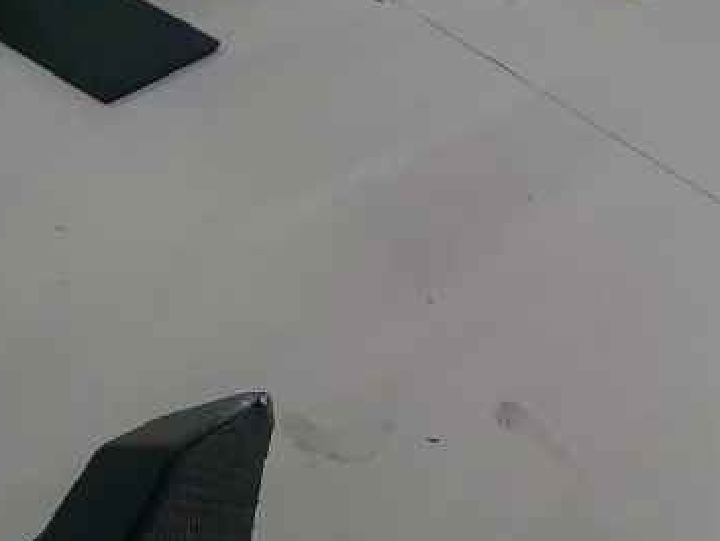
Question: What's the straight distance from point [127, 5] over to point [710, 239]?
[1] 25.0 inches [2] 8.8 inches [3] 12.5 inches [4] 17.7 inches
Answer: 2

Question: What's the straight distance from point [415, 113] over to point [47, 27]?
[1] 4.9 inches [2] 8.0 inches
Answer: 1

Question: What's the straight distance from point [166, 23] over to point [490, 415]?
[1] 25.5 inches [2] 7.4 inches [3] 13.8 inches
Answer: 2

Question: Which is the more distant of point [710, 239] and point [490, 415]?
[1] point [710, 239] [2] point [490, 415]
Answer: 1

